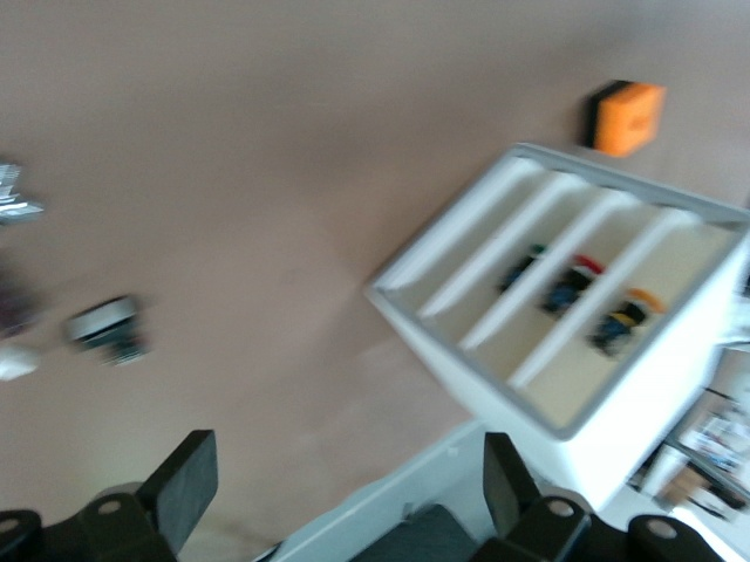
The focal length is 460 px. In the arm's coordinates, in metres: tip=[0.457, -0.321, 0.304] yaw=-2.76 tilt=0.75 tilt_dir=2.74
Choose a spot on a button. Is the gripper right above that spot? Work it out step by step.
Button: pixel (624, 319)
Going straight down, the gripper lands at: (158, 191)
Error right in the picture ~ 0.380 m
Error up in the picture ~ -0.160 m
Picture right, in the arm's axes = (cos(yaw), sin(yaw)) = (cos(-2.76), sin(-2.76)) = (-0.928, -0.372)
Picture up, in the arm's axes = (-sin(yaw), cos(yaw)) = (0.372, -0.928)
Move = error right * picture right + error up * picture up = 0.380 * (-0.928, -0.372) + (-0.160) * (0.372, -0.928) = (-0.412, 0.007) m
Goal = tip + move = (0.457, -0.321) + (-0.412, 0.007) = (0.045, -0.314) m
Length of the move = sqrt((-0.412)**2 + 0.007**2) = 0.412 m
Lined up (within 0.02 m)? 0.412 >= 0.02, so no
